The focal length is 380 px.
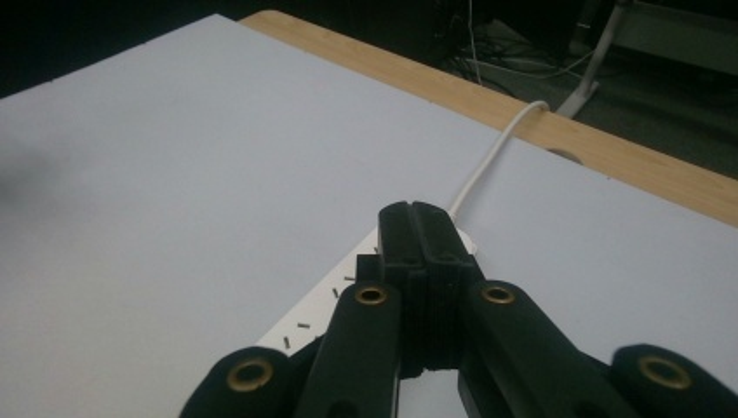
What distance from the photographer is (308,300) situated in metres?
0.239

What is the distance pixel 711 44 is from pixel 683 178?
1310 millimetres

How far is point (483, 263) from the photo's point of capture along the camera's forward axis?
0.955ft

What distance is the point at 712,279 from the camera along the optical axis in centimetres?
28.1

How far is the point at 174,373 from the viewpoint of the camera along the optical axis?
23.8 centimetres

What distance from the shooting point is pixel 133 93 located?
1.464 ft

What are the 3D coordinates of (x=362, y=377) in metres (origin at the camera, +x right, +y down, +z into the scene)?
(-0.001, 0.024, 0.053)

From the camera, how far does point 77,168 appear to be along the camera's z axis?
0.362 meters

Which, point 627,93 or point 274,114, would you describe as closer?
point 274,114

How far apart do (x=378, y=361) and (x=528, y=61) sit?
2.052 m

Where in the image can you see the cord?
[483, 166]

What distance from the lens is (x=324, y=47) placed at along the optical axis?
55.3 centimetres

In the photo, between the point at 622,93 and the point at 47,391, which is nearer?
the point at 47,391

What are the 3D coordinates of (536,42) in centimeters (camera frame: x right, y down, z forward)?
(76.6, -75.8, 169.8)

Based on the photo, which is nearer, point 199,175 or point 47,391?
point 47,391

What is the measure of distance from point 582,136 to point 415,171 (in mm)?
208

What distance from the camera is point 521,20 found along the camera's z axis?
5.533 feet

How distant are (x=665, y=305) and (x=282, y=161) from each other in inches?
13.12
